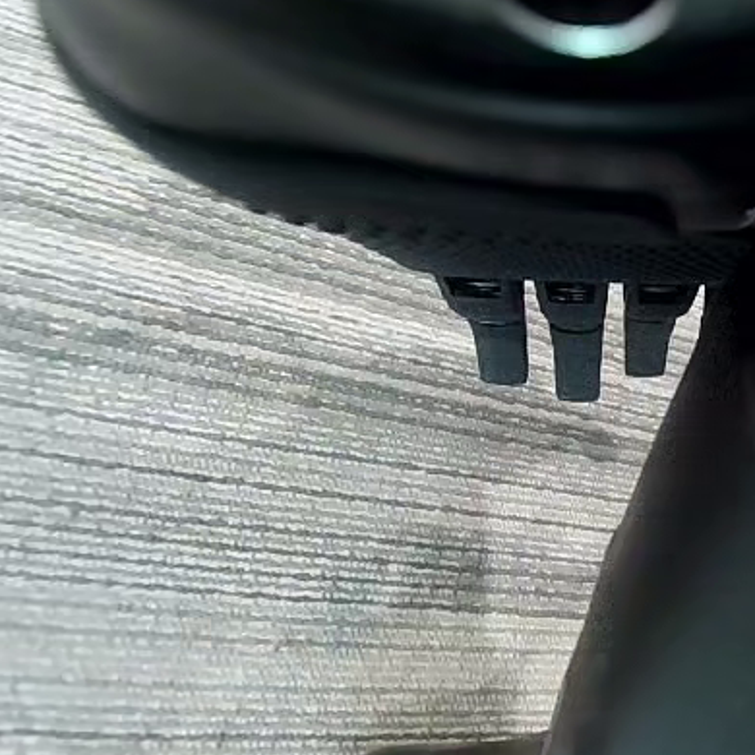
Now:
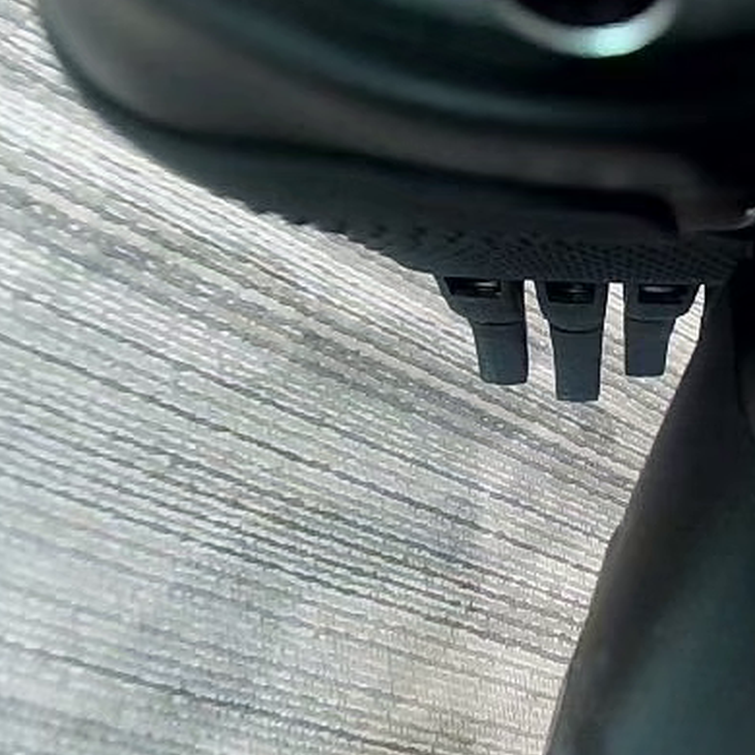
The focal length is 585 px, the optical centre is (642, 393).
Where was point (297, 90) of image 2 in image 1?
on the gripper
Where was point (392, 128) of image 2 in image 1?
on the gripper
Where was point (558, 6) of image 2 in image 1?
on the gripper
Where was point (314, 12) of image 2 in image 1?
on the gripper
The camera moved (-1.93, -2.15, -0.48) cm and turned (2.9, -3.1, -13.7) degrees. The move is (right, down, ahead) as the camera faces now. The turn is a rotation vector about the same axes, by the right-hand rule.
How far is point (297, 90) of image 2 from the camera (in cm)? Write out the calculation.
Match in image 1: it moves with the camera, so can't triangulate
Depth by eye ≈ 4.5 cm
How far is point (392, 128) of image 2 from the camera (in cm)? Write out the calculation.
Match in image 1: it moves with the camera, so can't triangulate
Depth by eye ≈ 4.8 cm
